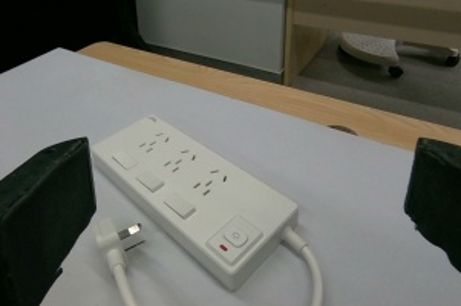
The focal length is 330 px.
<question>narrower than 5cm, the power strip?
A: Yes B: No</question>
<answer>B</answer>
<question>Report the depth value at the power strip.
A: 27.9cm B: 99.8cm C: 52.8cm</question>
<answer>A</answer>
